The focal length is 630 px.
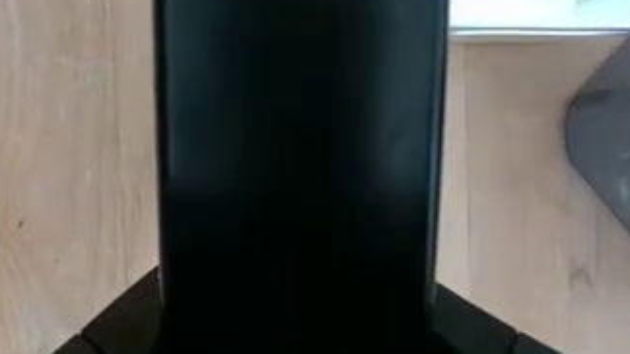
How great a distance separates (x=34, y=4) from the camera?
21.3 centimetres

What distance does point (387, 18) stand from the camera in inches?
2.51

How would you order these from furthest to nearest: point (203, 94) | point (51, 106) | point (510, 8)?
point (510, 8)
point (51, 106)
point (203, 94)

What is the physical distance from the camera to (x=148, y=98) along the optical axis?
229 mm

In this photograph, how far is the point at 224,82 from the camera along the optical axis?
2.47 inches

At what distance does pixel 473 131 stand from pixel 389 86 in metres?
0.215

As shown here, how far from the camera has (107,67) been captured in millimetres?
223

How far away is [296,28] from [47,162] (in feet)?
0.601

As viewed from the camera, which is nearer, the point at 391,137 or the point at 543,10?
the point at 391,137

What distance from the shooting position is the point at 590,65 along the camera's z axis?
288 millimetres

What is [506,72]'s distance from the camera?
0.905ft

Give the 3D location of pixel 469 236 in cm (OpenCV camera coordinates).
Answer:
(6.2, 2.4, 27.5)

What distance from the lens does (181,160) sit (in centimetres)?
6.4

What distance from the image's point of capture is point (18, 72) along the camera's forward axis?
213 millimetres

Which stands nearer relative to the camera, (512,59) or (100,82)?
(100,82)

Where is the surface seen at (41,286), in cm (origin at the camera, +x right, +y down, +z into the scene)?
(-10.1, 4.1, 22.0)

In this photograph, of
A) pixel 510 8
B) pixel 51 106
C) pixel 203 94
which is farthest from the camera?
pixel 510 8

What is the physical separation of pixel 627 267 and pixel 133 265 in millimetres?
215

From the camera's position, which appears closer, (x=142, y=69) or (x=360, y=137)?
(x=360, y=137)

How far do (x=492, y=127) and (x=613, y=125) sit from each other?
0.140ft

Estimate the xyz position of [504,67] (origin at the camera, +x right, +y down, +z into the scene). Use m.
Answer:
(0.076, -0.046, 0.275)

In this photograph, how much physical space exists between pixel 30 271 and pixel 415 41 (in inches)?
7.79
